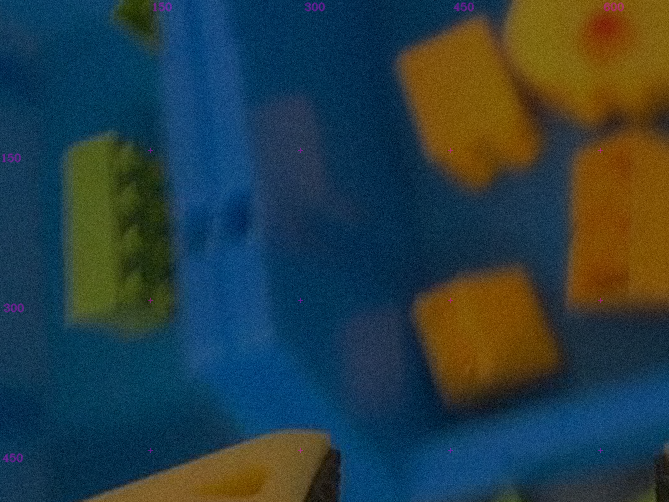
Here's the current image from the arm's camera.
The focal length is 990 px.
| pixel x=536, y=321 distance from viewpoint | 11.6 inches |
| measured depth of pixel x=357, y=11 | 13.6 inches |
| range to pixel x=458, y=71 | 12.1 inches |
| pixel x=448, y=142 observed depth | 12.0 inches |
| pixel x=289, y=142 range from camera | 10.3 inches |
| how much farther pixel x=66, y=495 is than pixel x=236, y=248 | 5.5 inches |
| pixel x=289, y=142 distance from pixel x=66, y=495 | 6.9 inches |
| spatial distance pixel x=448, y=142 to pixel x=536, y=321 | 2.4 inches |
